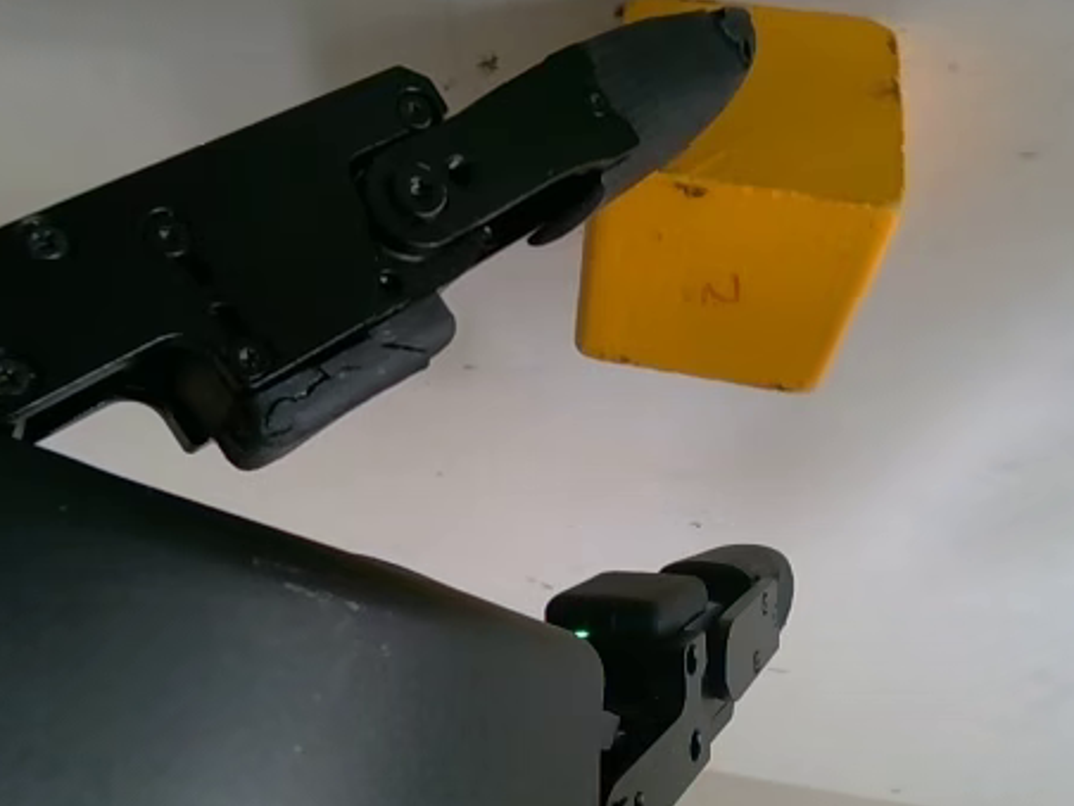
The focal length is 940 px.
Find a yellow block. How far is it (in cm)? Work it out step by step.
Position in the image: (730, 269)
Endpoints: (717, 376), (779, 11)
Apparent span = √((779 − 717)² + (376 − 11)²) = 370 px
True span ≈ 6.6 cm
Distance from the camera = focal length × true span / apparent span = 940 × 6.6 / 370 = 16.8 cm
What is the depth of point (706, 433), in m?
0.281
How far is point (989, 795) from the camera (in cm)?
53.0
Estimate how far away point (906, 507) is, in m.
0.294
